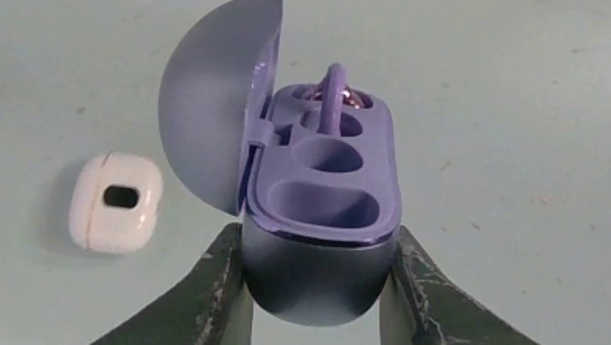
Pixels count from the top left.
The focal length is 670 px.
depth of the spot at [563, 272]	347 millimeters.
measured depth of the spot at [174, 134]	113 millimeters.
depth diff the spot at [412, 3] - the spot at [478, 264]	57 millimeters.
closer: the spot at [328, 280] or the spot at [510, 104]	The spot at [328, 280].
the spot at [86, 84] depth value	401 millimeters.
